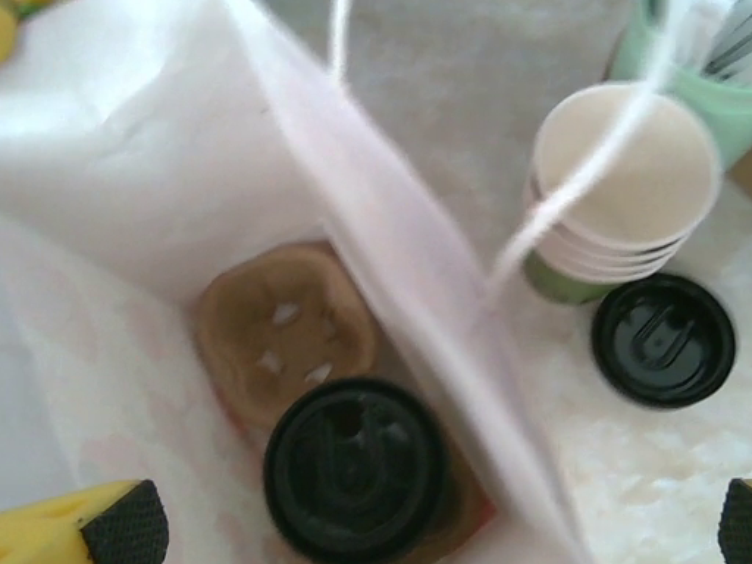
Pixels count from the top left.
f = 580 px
Prompt: Is my hand nearer to the takeout coffee at (356, 470) or to the brown cup carrier at (285, 323)?
Response: The takeout coffee.

Prompt: Does reaching the loose black lid at (661, 340) mean moving the hand left or right?
Response: The loose black lid at (661, 340)? right.

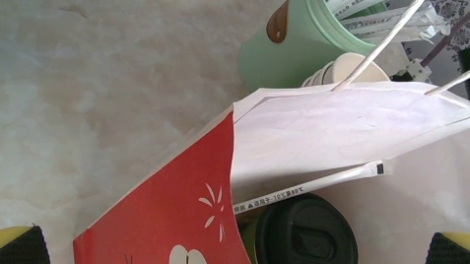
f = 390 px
Prompt: Does reaching the wrapped white stick at (319, 181) mean moving the hand left or right?
Response: The wrapped white stick at (319, 181)? right.

